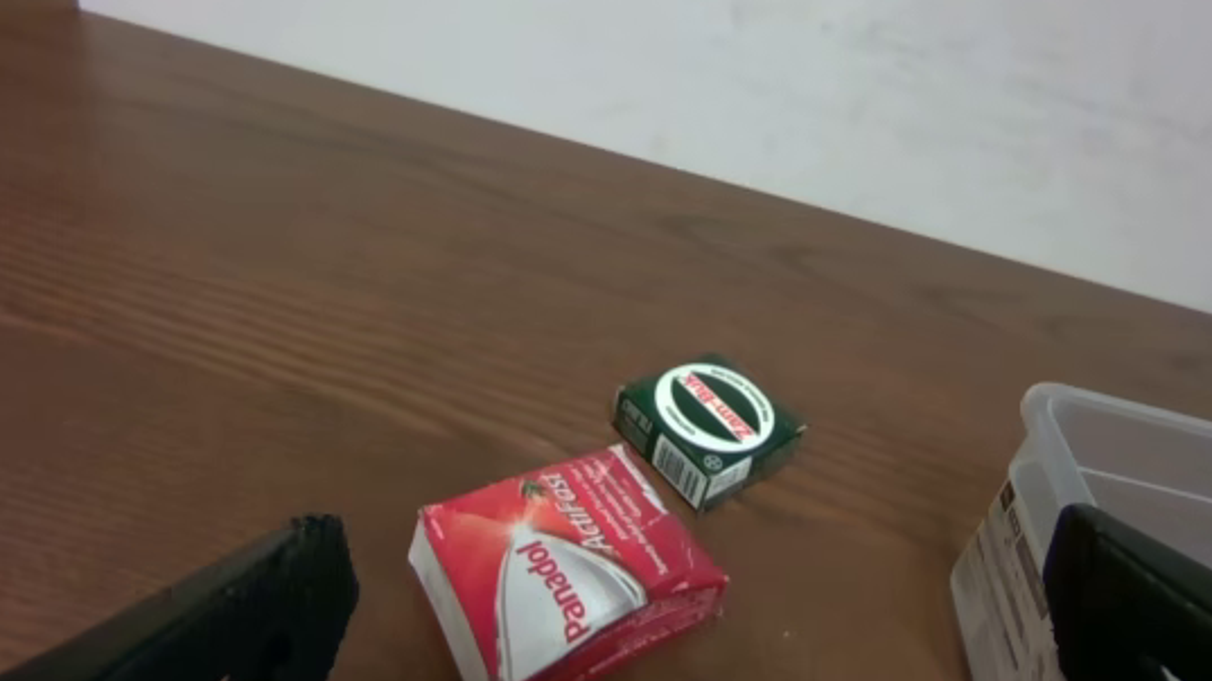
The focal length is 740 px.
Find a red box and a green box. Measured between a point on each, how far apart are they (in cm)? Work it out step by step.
Red box: at (569, 576), depth ~ 23.1 cm
Green box: at (700, 420), depth ~ 32.5 cm
Gap in the image plane ~ 5.4 cm
Depth gap = 32.5 - 23.1 = 9.4 cm
Straight-line distance = sqrt(gap in the image plane**2 + depth gap**2) = sqrt(5.4**2 + 9.4**2) = 10.8 cm
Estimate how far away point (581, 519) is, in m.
0.25
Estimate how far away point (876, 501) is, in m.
0.35
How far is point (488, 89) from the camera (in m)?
0.59
